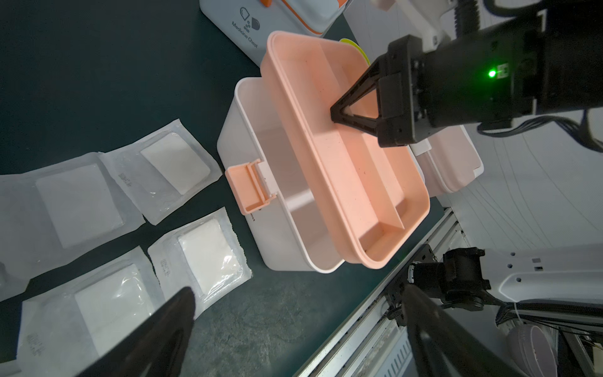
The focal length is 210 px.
- Estimate depth: the peach insert tray at pixel 326,107. (Unit: mm)
- 248 mm
- Out of pixel 468,264 and the gauze at pixel 78,203, which is closer in?
- the gauze at pixel 78,203
- Tell me by how much pixel 382,319 is farther from the camera than pixel 257,205. (Unit: mm)
- 179 mm
- Check which of pixel 81,248 and pixel 452,243 is farther from the camera.
- pixel 452,243
- Estimate the distance from the camera to pixel 539,358. (Unit: mm)
- 494 mm
